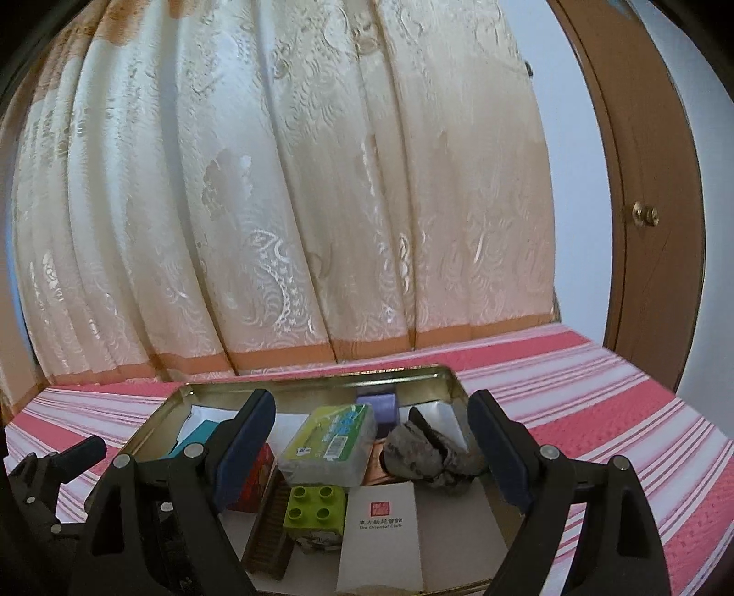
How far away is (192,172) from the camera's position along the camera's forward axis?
28.8 centimetres

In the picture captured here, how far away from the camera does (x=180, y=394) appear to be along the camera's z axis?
9.82 inches

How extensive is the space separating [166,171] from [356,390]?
37.5cm

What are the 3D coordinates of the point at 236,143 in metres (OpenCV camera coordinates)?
(-0.164, -0.211, 0.271)

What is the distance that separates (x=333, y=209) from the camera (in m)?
0.329

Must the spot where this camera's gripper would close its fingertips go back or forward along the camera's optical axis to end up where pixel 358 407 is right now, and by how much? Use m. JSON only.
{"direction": "forward", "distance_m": 0.084}

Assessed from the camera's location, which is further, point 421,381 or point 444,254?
point 444,254

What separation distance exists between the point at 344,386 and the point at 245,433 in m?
0.185

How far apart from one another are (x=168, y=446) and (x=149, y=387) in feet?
0.710

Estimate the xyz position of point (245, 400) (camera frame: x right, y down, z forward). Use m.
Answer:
(-0.130, 0.089, 0.265)

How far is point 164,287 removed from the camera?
319 millimetres

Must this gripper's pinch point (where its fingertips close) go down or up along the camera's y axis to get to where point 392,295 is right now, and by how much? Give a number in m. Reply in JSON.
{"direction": "up", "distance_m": 0.062}

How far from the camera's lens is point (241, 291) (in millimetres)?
345

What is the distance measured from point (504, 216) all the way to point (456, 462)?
0.317m

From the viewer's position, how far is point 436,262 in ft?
1.130

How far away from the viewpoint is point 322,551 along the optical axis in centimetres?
12.4

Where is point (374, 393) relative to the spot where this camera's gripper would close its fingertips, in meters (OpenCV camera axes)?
(0.003, 0.038, 0.134)

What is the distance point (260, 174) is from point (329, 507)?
0.336 metres

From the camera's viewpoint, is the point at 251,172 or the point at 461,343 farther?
the point at 461,343

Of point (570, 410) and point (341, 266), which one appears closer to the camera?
point (570, 410)

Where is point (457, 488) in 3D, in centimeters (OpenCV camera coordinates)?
(5.7, 11.3, 15.4)

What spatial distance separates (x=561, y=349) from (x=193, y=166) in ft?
1.878

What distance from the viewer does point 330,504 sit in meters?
0.132

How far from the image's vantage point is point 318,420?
0.201 meters

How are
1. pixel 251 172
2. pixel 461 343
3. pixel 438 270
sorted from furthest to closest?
1. pixel 461 343
2. pixel 438 270
3. pixel 251 172

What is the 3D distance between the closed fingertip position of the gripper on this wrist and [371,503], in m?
0.075

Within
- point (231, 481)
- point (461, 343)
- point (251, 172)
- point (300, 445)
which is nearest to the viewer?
point (231, 481)
